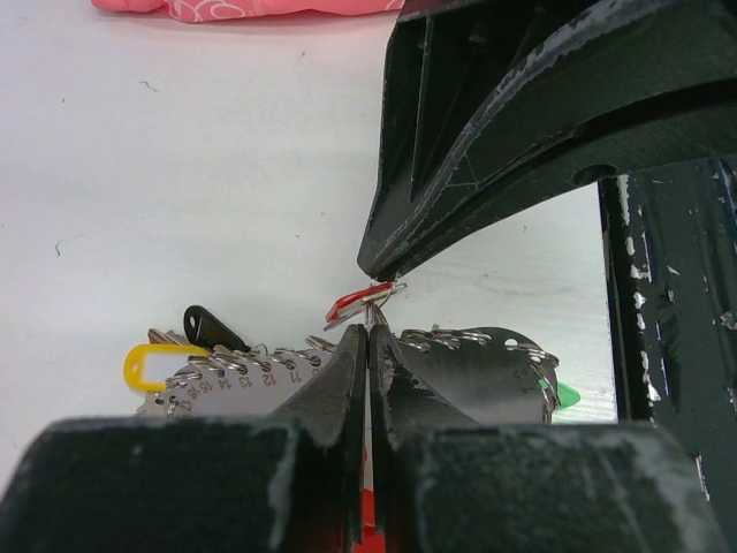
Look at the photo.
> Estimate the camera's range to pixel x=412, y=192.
Approximately 0.128 m.
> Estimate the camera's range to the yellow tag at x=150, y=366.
Approximately 0.213 m.
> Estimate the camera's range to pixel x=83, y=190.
Approximately 0.271 m.
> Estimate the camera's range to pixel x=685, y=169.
Approximately 0.271 m.
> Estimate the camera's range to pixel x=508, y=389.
Approximately 0.146 m.
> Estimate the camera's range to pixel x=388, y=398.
Approximately 0.086 m.
